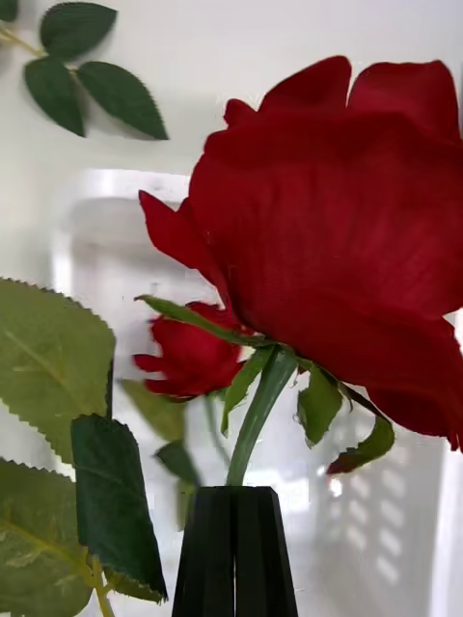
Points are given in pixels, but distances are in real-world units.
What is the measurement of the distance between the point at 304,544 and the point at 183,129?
37.9 centimetres

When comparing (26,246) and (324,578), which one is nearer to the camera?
(26,246)

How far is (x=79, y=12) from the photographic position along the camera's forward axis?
272mm

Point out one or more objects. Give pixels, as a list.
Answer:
- red flower (338, 213)

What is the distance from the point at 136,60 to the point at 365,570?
462 millimetres

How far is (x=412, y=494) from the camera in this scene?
0.932 feet

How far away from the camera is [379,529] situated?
31.7cm

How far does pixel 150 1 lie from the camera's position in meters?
0.287

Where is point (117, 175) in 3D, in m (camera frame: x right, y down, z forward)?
(-0.055, -0.068, 0.191)

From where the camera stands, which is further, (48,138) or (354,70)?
(354,70)

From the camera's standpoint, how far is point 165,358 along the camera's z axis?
26.8cm

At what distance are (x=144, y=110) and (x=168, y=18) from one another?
7.5 cm

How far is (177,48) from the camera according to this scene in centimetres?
29.4

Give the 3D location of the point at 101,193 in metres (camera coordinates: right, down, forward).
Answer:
(-0.063, -0.059, 0.190)

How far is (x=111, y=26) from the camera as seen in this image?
27.9 cm

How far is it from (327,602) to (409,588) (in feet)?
0.248

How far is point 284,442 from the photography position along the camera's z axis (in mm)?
339

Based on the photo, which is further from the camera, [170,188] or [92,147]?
[92,147]
